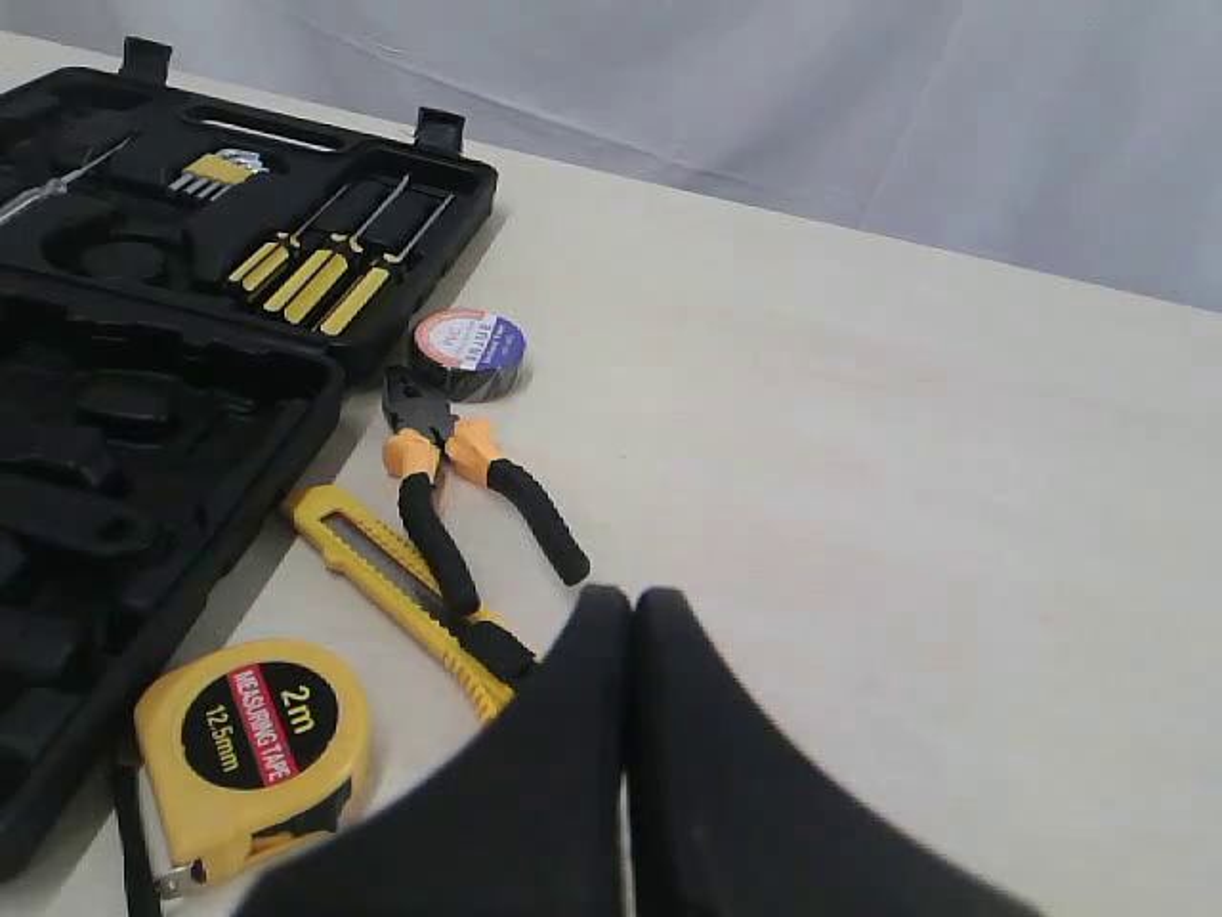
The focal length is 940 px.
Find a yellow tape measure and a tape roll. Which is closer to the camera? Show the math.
Yellow tape measure: pixel (252, 734), depth: about 26.3 cm
Tape roll: pixel (468, 352), depth: about 42.7 cm
Compare the depths: 26.3 < 42.7
Answer: yellow tape measure
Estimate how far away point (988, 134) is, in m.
0.85
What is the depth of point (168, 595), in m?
0.28
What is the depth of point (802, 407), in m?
0.47
